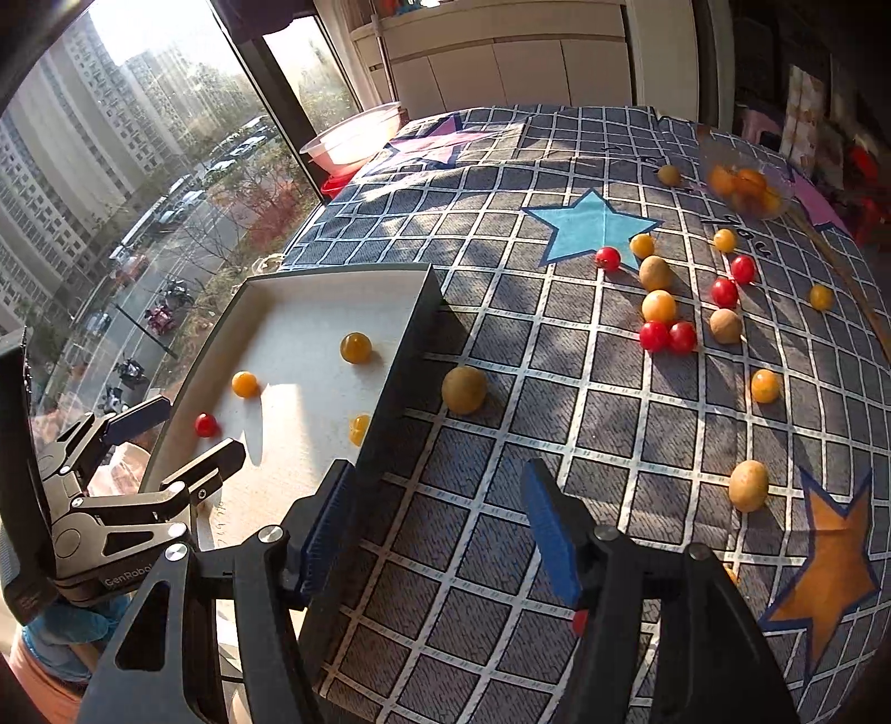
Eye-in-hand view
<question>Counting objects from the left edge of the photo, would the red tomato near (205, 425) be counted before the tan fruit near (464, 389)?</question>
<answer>Yes.</answer>
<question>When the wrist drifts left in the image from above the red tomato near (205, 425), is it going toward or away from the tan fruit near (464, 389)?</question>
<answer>Away from.</answer>
